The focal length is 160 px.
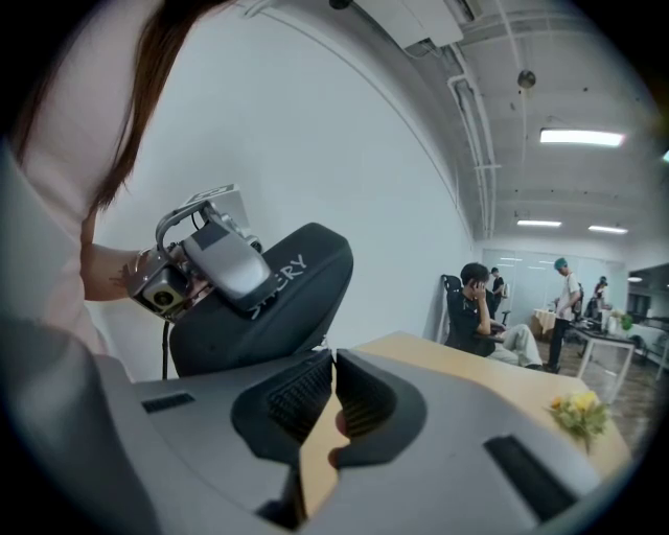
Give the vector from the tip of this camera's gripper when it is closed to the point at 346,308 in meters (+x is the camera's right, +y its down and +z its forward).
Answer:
(0.050, 0.096, 0.486)

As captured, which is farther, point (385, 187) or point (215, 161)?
point (385, 187)

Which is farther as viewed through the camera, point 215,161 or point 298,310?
point 215,161

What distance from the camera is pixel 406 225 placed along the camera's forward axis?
33.08 inches

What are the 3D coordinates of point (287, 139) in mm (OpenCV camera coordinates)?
(-139, -386, 378)

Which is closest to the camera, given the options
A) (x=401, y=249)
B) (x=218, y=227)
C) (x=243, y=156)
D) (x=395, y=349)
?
(x=218, y=227)

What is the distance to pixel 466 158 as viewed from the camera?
1.945 m

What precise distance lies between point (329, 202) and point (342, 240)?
0.421m

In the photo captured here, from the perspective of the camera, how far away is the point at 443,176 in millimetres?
1345

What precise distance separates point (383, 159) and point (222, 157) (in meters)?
0.695

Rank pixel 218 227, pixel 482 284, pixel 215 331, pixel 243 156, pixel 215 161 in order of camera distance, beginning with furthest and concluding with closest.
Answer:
pixel 482 284, pixel 243 156, pixel 215 161, pixel 218 227, pixel 215 331

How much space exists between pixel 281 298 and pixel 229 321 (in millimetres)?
36

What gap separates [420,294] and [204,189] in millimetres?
1265

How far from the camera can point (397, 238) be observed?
78.8 centimetres

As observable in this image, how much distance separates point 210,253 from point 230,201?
81 millimetres

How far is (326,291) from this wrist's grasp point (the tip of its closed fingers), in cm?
3.8

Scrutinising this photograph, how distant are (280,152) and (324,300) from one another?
46.4 centimetres

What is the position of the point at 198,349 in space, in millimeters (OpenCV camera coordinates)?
(-87, 51, 75)

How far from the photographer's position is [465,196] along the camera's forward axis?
226.0 centimetres

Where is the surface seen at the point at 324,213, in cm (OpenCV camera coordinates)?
(-3.4, -18.1, 49.2)

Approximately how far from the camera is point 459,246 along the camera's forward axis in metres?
1.914

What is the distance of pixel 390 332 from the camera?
0.834 meters

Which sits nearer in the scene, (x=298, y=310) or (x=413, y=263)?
(x=298, y=310)

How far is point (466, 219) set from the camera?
7.577 ft

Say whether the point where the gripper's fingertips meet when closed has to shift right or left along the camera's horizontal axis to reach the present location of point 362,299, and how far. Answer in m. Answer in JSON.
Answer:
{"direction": "right", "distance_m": 0.119}

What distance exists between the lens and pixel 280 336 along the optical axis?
95 millimetres

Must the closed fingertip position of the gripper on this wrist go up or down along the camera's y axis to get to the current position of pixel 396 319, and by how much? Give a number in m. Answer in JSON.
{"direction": "down", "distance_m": 0.235}
